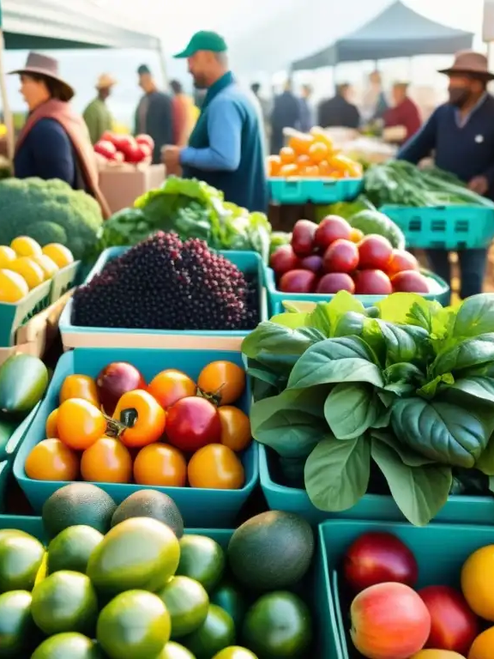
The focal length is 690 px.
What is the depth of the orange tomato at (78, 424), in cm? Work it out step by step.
Edge pixels: (81, 398), (81, 451)
True size ≈ 12.5 cm
Apparent size = 451 − 398 = 53 px
Distance = focal length × true size ÷ apparent size = 690 × 12.5 ÷ 53 = 162.7 cm
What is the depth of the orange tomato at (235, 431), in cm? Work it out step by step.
Edge pixels: (233, 405), (237, 452)
True size ≈ 11.5 cm
Apparent size = √((237 − 233)² + (452 − 405)²) = 47 px
Distance = focal length × true size ÷ apparent size = 690 × 11.5 ÷ 47 = 168.8 cm
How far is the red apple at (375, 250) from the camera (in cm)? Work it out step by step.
Edge pixels: (375, 234), (375, 269)
True size ≈ 11.6 cm
Apparent size = 269 − 234 = 35 px
Distance = focal length × true size ÷ apparent size = 690 × 11.6 ÷ 35 = 228.7 cm
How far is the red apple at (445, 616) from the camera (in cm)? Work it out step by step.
Edge pixels: (447, 585), (447, 649)
True size ≈ 11.7 cm
Apparent size = 649 − 585 = 64 px
Distance = focal length × true size ÷ apparent size = 690 × 11.7 ÷ 64 = 126.1 cm
